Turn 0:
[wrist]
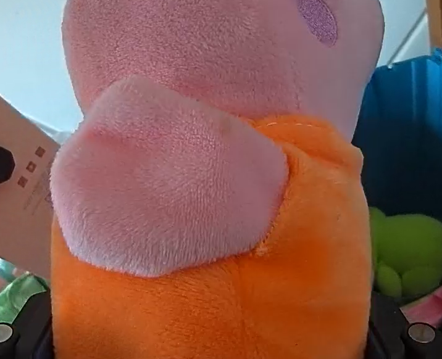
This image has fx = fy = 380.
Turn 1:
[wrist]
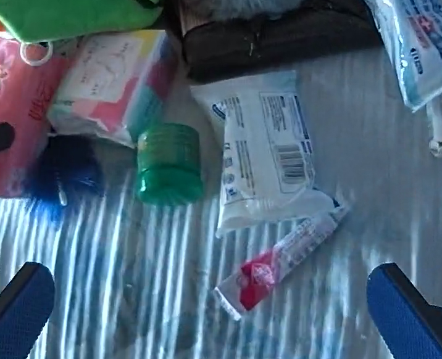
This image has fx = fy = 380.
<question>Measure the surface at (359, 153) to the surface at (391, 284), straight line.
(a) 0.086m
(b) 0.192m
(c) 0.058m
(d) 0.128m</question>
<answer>d</answer>
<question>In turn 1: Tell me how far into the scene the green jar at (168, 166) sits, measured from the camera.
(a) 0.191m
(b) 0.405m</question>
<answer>a</answer>
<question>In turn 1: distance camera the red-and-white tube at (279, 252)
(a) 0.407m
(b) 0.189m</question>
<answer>b</answer>
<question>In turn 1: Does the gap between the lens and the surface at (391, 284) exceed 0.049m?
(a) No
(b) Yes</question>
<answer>b</answer>
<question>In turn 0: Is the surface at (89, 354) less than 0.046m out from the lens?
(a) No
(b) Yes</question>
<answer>a</answer>
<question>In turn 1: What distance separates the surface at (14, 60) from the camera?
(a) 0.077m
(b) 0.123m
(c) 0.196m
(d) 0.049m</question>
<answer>c</answer>
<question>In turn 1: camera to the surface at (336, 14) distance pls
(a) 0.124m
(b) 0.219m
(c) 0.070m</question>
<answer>b</answer>
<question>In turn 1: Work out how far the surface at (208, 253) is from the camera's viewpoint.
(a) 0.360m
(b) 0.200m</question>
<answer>b</answer>
